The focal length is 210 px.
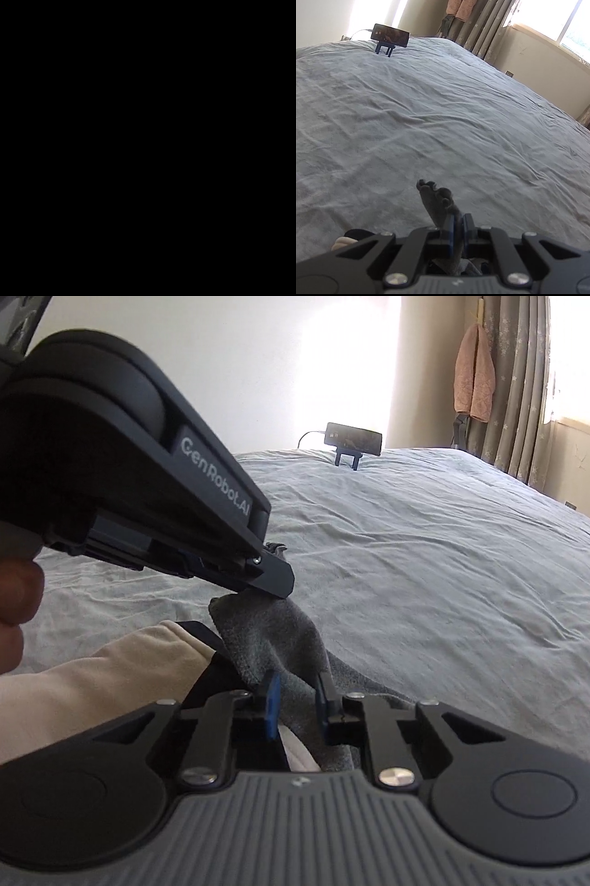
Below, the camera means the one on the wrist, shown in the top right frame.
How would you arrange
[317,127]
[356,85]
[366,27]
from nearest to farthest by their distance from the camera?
[317,127]
[356,85]
[366,27]

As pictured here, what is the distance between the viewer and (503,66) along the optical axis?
7.580 ft

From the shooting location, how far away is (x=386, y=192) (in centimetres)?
27.5

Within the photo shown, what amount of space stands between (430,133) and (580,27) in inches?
100.31

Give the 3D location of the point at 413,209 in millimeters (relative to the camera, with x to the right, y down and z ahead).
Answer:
(-40, 82, 268)

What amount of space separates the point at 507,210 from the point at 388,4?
197.2cm

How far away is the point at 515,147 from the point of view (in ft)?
1.758

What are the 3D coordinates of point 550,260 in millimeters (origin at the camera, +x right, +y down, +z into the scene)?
(43, 44, 65)

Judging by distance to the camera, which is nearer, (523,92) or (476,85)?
(476,85)

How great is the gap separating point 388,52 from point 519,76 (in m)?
1.888

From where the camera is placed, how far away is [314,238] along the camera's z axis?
7.16 inches

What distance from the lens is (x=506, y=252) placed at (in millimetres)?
77

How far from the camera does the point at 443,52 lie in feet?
3.842

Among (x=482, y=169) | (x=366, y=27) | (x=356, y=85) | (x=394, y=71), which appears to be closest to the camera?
(x=482, y=169)

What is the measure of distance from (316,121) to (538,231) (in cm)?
44.8

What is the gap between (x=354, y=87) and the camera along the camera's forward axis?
47.3cm

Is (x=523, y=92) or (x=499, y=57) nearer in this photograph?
(x=523, y=92)

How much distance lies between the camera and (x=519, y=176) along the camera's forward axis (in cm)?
42.6

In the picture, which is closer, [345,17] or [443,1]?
[345,17]

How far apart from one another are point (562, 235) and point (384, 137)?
1.262 feet

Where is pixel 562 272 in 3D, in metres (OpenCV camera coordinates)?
(0.043, 0.044, 0.056)

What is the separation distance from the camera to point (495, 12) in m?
1.938

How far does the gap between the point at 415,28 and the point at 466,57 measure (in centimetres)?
114.1
